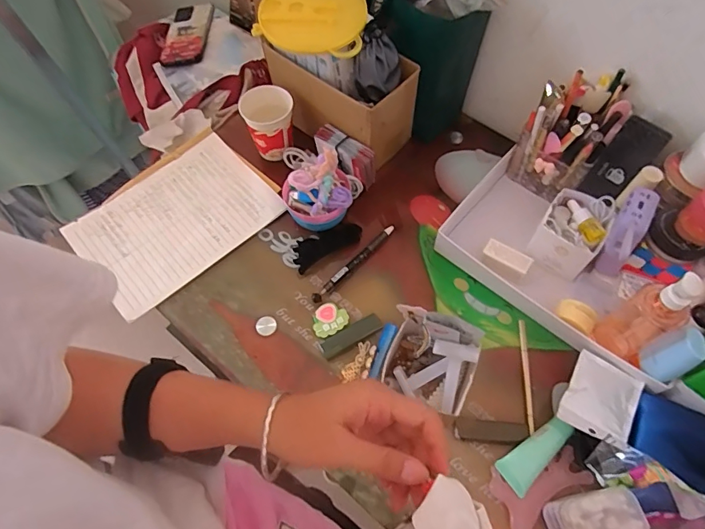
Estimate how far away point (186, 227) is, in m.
0.62
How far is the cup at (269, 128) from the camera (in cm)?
66.2
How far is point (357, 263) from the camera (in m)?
0.59
